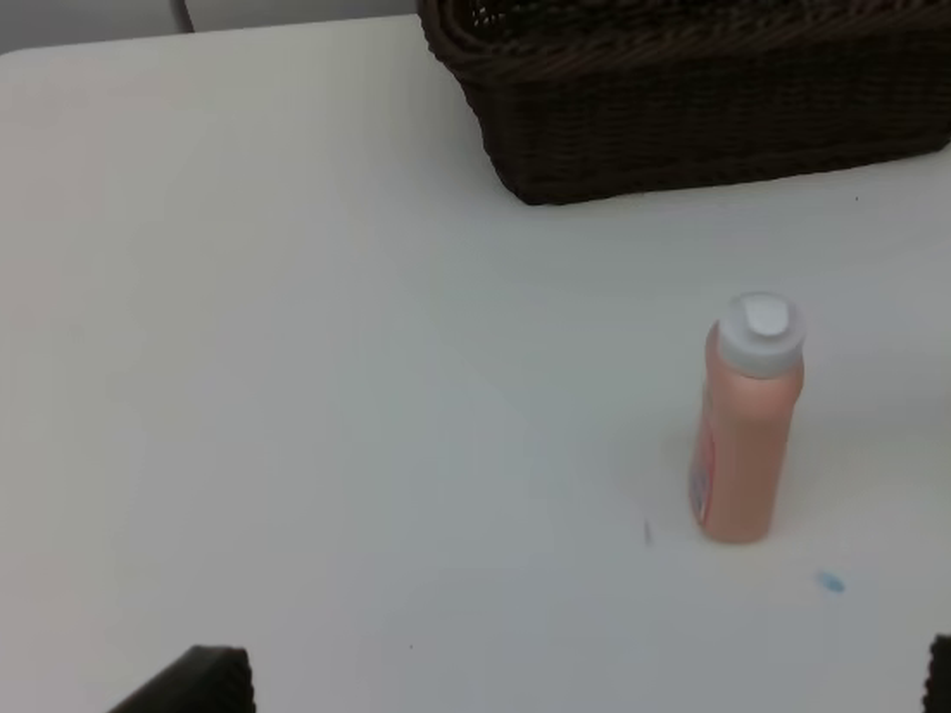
If the dark brown-green woven wicker basket located at (603,99) were picked up and set down at the pink bottle, which way would it have moved across the image: left or right?
Right
Down or up: in the picture, where is the dark brown-green woven wicker basket located at (603,99) compared with the pink bottle?
Up
Which is it for the dark brown-green woven wicker basket located at (603,99) to reach the pink bottle: farther from the camera, or closer to it?
Closer
